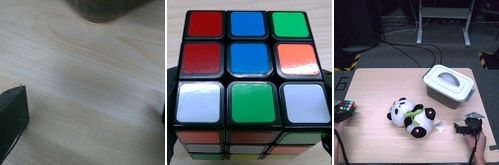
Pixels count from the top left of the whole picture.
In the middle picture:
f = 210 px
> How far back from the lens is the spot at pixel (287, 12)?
9.4 centimetres or so.
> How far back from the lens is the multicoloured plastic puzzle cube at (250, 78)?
7.8 centimetres or so.
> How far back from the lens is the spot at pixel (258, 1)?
23.7 centimetres or so.
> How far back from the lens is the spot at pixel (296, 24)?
9.1 centimetres or so.
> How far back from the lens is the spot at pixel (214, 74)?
7.7 centimetres or so.
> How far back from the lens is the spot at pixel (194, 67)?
7.7 centimetres or so.
